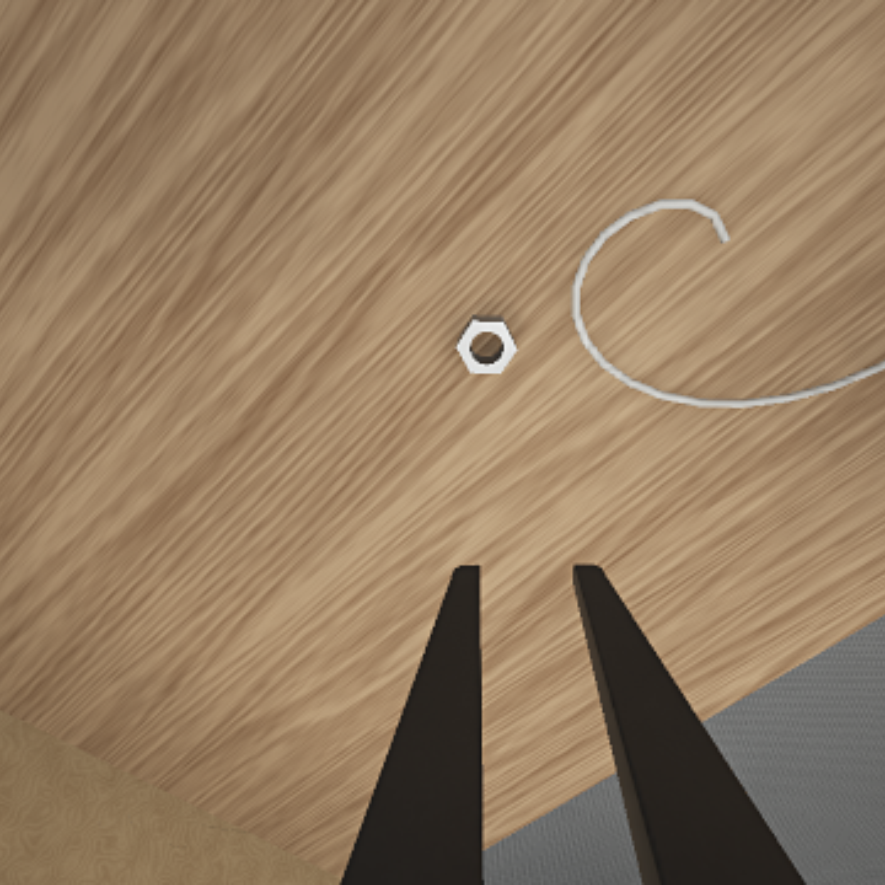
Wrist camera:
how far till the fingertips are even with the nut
0.17 m
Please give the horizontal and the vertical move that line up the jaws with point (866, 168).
0.17 m to the right; 0.08 m up
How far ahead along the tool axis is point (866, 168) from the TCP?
0.18 m
